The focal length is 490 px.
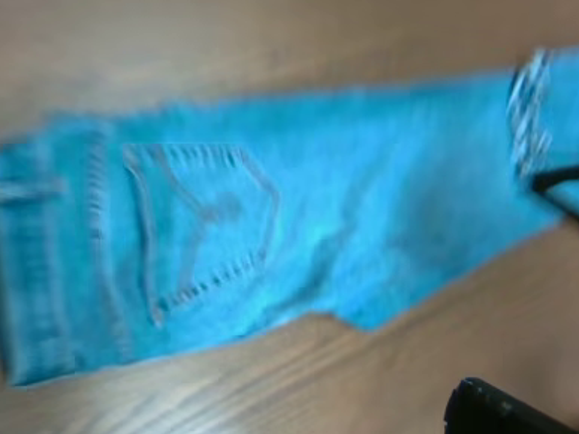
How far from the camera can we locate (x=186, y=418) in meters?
0.428

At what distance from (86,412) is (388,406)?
0.302m

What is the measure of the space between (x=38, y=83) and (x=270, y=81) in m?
0.211

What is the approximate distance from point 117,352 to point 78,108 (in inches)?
8.22

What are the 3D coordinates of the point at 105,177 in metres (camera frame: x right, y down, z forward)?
(-0.157, -0.034, 0.397)

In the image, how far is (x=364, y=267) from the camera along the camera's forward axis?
0.501 meters

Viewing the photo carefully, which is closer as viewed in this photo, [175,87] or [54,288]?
[54,288]

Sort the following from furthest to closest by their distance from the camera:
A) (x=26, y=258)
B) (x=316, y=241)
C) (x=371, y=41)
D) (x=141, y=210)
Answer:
(x=371, y=41) > (x=316, y=241) > (x=141, y=210) > (x=26, y=258)

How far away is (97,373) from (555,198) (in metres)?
0.376

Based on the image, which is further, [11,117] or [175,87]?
[175,87]

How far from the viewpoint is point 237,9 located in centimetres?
46.1

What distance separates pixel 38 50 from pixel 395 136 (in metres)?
0.352

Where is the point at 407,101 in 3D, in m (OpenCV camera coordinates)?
(0.122, -0.122, 0.537)

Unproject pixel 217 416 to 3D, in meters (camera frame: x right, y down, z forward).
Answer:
(-0.067, 0.184, 0.440)

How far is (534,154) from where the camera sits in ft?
2.006

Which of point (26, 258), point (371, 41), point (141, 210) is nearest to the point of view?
point (26, 258)

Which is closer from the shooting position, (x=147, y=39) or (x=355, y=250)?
(x=147, y=39)

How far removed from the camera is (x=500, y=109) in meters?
0.591

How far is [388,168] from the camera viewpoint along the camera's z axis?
51.7 centimetres

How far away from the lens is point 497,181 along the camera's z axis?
1.922 ft

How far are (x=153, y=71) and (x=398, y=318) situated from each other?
0.348m

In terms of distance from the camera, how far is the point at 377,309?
51.3cm

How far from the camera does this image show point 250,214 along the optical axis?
1.479 ft
